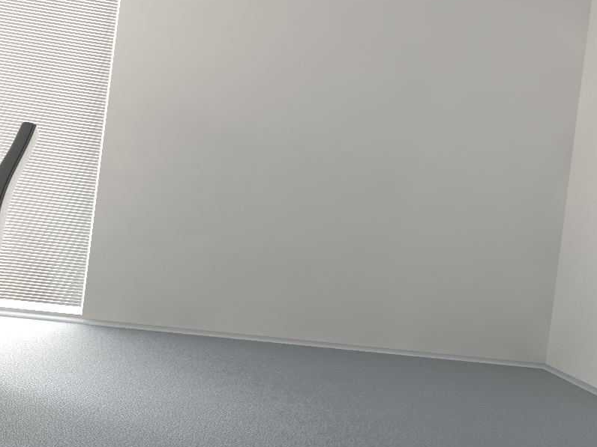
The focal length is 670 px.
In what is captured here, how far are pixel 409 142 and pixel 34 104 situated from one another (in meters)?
2.39

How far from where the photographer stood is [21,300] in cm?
422

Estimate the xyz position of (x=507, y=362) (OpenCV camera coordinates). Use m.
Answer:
(1.42, 0.95, 4.47)

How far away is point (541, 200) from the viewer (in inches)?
177

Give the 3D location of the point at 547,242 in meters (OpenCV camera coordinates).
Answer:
(1.71, 0.13, 4.51)

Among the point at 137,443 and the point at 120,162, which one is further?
the point at 120,162

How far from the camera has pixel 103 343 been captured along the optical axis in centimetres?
369

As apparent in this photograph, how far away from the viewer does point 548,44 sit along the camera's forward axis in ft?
14.7

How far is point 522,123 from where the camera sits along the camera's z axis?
4.48 m

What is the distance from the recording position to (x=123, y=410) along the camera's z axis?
8.36 ft

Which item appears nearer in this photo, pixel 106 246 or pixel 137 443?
pixel 137 443

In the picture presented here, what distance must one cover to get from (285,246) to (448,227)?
3.62 ft

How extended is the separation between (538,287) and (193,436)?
2.97 meters

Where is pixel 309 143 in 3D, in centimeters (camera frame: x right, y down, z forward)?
(7, -52, 433)

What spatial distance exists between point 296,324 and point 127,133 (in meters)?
1.62

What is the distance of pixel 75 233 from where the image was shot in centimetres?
426

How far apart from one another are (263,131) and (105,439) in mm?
2487

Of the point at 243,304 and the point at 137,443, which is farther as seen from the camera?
the point at 243,304

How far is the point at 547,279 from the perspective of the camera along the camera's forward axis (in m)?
4.52

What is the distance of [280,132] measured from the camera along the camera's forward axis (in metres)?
4.31

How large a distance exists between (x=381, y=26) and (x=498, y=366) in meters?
2.38
